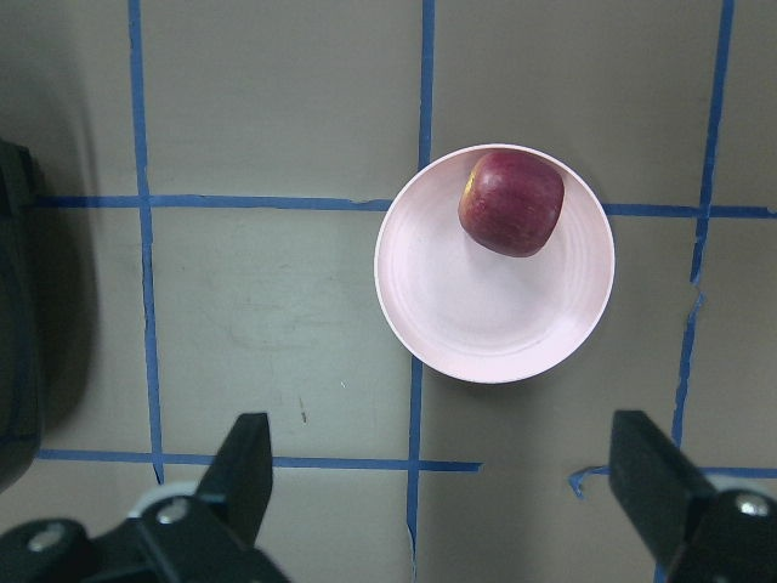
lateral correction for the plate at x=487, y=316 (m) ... right 0.058
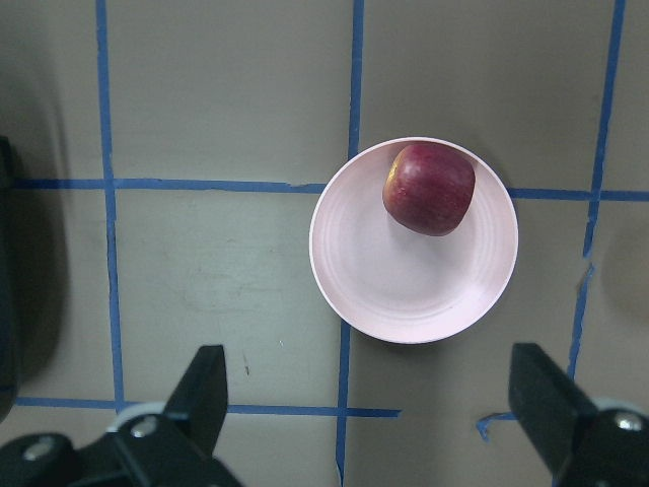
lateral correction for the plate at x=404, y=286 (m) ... right 0.053
